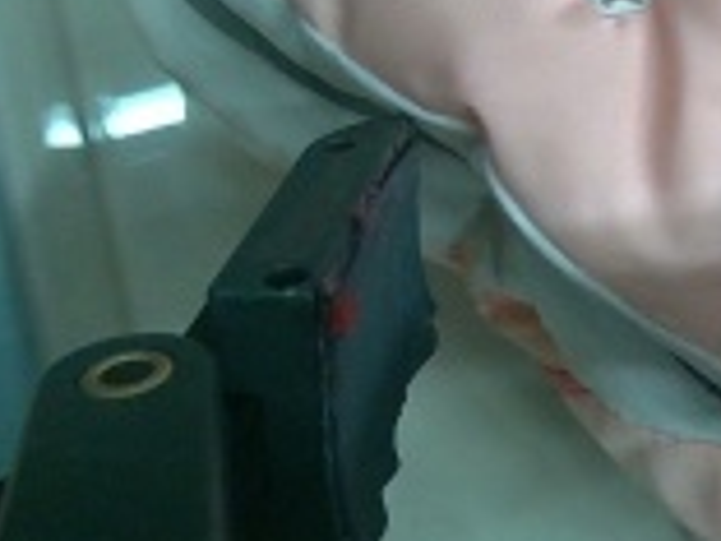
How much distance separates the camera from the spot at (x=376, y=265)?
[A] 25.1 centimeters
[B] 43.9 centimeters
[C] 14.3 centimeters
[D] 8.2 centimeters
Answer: D
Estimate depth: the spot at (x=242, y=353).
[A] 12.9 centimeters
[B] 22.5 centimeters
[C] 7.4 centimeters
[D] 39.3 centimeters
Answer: C
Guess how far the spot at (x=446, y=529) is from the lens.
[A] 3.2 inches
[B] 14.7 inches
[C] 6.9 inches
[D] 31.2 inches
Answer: C
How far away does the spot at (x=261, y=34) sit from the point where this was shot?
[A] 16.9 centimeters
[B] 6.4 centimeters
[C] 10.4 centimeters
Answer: C
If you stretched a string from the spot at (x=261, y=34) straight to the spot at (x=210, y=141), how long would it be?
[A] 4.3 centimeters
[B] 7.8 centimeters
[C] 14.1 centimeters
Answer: B
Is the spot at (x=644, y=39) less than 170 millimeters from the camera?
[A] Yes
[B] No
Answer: A
